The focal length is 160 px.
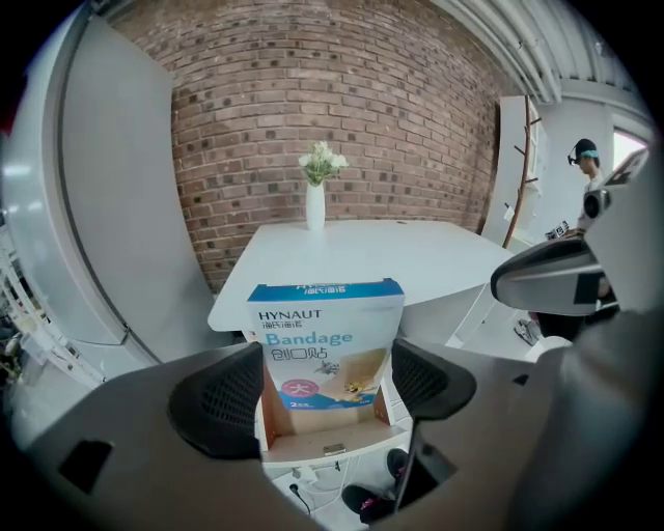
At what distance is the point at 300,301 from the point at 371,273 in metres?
0.33

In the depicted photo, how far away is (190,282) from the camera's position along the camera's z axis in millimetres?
573

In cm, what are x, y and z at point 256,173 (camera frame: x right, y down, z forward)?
(-32.0, -41.1, 59.9)

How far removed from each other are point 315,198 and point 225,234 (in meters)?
0.50

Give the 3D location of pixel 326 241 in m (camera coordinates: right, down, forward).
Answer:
(-0.010, -0.089, 0.546)

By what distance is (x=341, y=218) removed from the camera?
802mm

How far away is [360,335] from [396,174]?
0.92m

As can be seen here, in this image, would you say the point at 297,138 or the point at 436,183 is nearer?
the point at 297,138

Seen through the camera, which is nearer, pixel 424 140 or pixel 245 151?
pixel 245 151

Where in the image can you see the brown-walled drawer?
(311,441)

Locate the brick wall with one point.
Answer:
(342, 105)

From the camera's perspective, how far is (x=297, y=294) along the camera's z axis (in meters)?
0.07

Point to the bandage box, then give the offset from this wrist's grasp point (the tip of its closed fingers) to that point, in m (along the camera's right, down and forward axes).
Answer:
(325, 338), offset (-0.010, -0.015, -0.031)

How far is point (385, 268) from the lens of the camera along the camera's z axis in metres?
0.40

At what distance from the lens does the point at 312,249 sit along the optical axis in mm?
484

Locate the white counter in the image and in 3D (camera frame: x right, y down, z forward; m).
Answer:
(393, 258), at (0.191, -0.022, 0.443)

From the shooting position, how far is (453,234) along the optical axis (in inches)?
28.03

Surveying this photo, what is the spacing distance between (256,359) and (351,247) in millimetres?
459

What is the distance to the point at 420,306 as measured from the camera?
870mm

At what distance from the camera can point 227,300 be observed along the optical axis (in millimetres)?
276

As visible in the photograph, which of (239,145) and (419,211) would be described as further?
(419,211)
